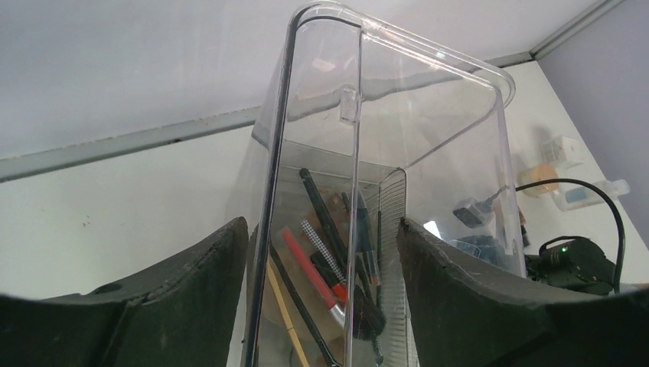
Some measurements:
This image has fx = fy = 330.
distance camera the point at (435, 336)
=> 0.099m.
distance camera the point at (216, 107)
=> 0.460m.
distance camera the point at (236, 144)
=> 0.471m.
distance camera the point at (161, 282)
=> 0.078m.
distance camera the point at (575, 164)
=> 0.687m.
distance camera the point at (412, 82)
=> 0.232m.
